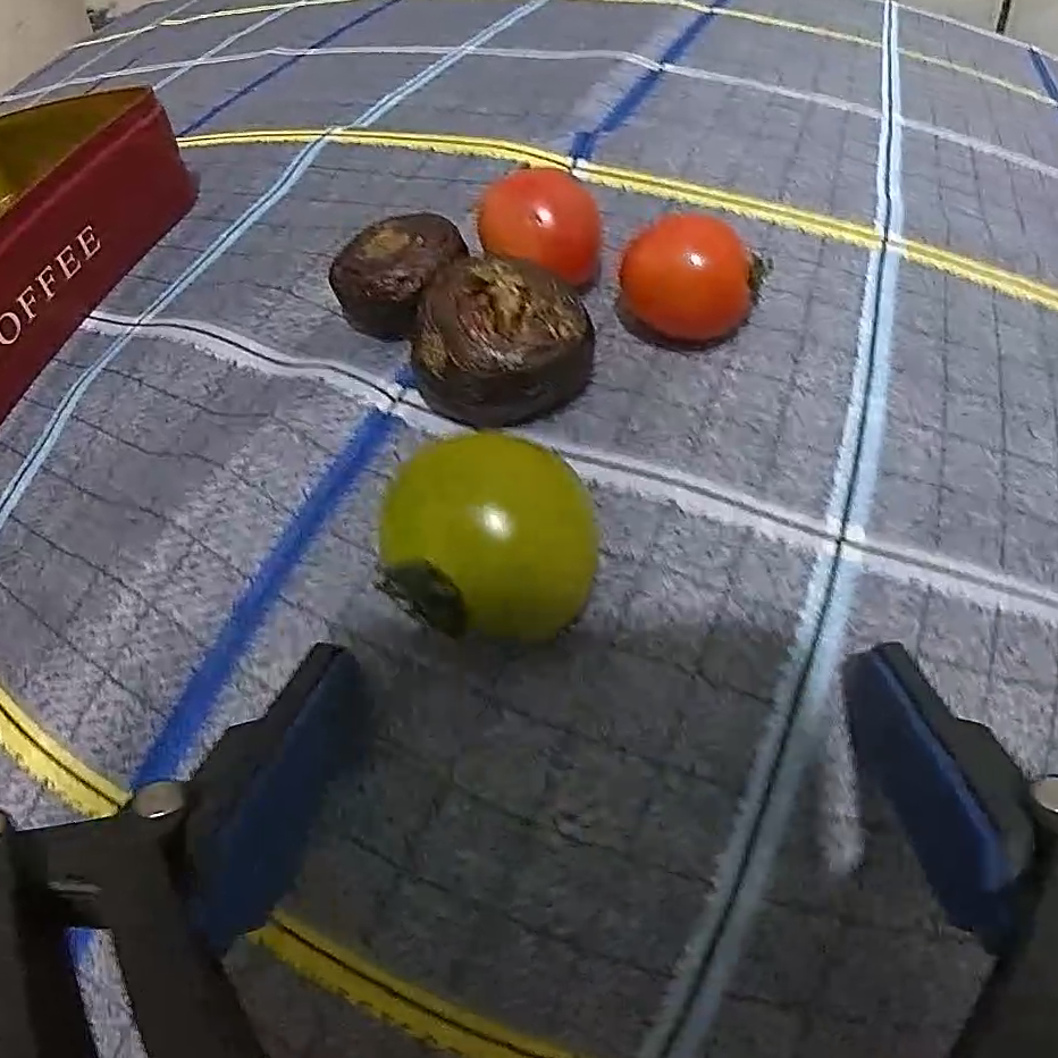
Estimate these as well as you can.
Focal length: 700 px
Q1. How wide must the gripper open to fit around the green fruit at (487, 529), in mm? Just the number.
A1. 35

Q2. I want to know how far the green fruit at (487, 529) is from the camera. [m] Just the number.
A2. 0.102

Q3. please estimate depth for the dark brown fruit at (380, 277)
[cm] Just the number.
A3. 15.6

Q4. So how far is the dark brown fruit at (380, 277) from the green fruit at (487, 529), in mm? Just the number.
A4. 84

